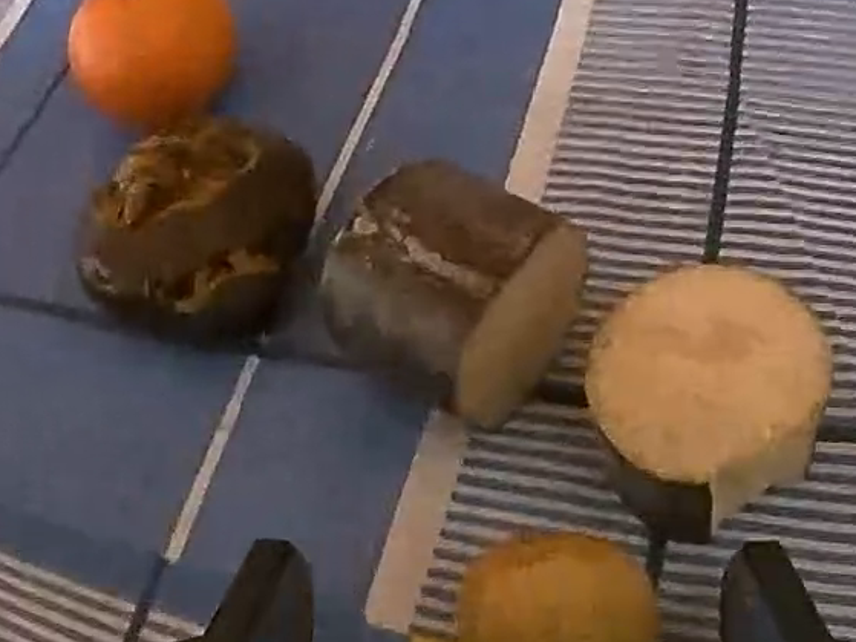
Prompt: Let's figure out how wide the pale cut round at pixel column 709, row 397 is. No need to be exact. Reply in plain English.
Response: Approximately 3 centimetres.

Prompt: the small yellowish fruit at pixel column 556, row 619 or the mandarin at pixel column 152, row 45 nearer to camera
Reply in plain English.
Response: Going with the small yellowish fruit.

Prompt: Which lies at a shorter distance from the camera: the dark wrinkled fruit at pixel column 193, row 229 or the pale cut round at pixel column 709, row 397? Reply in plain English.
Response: Should be the pale cut round.

